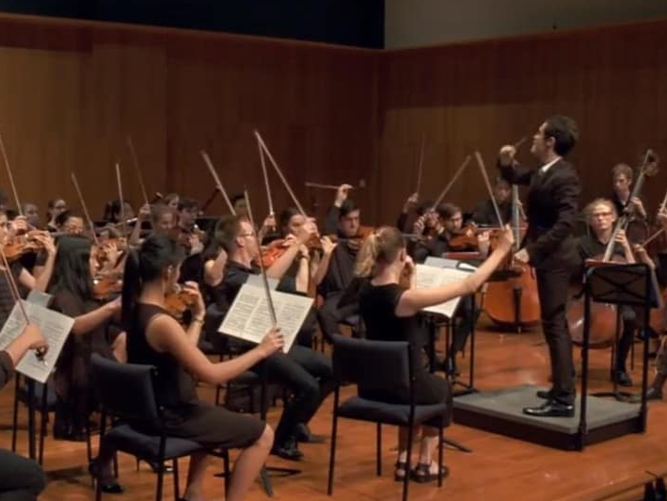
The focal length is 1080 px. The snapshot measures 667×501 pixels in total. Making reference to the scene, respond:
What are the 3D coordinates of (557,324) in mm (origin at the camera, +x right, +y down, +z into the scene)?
(1262, 418, 6227)

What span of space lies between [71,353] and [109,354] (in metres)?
0.28

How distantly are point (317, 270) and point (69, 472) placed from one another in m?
2.11

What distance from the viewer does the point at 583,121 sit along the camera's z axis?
48.3 ft

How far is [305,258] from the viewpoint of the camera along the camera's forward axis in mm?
6385

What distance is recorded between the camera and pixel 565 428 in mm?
6071

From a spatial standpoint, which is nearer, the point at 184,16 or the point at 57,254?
the point at 57,254

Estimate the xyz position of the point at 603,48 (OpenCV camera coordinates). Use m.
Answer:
(3.52, -2.64, 14.46)

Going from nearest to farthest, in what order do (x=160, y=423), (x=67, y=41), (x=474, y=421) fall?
1. (x=160, y=423)
2. (x=474, y=421)
3. (x=67, y=41)

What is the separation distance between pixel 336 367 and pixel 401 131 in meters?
12.2

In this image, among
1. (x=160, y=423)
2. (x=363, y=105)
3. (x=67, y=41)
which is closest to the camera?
(x=160, y=423)

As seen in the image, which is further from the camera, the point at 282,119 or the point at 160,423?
the point at 282,119

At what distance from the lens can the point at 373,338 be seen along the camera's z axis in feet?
17.1

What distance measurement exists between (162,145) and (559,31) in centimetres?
553

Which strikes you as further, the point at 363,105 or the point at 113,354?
the point at 363,105

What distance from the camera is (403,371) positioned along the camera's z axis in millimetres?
4877

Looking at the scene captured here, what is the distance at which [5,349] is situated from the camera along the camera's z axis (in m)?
3.86

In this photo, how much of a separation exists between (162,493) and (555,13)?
11718mm

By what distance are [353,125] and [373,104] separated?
19.9 inches

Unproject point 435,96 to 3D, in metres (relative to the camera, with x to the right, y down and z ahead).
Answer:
(1.52, -2.31, 16.42)

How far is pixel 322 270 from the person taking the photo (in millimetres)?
6729

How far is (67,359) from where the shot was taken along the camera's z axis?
5.68m

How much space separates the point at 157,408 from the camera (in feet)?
14.0
